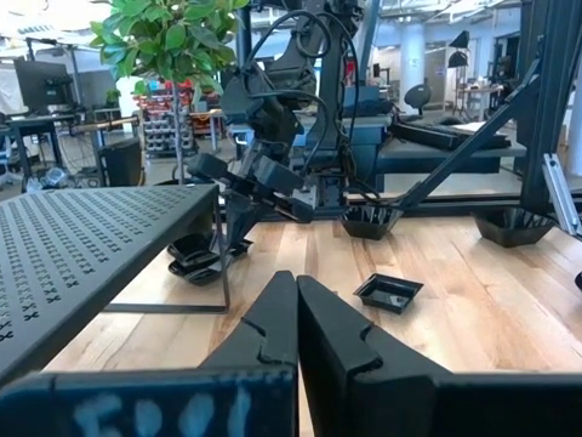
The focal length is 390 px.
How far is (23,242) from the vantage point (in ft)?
0.888

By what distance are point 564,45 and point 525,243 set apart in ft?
1.081

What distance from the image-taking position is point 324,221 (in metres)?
0.720

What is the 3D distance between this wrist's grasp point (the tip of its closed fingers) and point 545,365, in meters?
0.352

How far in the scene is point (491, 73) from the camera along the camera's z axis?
3474 mm

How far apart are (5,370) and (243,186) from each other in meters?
0.408

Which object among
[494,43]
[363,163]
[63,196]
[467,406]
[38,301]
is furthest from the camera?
[494,43]

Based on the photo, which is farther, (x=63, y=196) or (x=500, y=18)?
(x=500, y=18)

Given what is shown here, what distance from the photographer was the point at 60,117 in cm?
322.1

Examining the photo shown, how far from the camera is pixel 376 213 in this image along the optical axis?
697 millimetres

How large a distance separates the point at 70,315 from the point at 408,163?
956 mm

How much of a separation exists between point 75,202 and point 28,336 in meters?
0.250

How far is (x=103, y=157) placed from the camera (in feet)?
10.421

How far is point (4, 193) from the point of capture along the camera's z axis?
3.252 m

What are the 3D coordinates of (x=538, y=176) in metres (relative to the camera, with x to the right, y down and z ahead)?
(0.437, -0.074, 0.722)

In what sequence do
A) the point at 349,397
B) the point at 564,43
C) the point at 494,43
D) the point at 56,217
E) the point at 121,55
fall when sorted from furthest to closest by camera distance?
the point at 494,43 → the point at 564,43 → the point at 121,55 → the point at 56,217 → the point at 349,397

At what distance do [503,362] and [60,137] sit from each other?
13.000 ft

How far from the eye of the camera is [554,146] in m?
0.708

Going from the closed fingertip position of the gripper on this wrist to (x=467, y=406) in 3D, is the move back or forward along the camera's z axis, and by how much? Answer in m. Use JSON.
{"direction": "back", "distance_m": 0.072}

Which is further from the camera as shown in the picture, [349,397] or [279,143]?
[279,143]

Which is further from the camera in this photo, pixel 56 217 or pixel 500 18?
pixel 500 18

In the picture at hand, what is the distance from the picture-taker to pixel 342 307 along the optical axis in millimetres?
84

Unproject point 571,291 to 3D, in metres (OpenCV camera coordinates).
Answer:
(0.325, 0.085, 0.475)

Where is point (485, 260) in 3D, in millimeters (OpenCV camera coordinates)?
(267, 58, 558)

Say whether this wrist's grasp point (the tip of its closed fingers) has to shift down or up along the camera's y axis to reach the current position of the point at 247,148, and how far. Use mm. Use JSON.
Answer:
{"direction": "up", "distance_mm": 114}

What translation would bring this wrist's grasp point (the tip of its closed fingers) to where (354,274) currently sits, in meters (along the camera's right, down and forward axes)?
(0.081, 0.056, 0.423)

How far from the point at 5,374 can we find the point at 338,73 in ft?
2.077
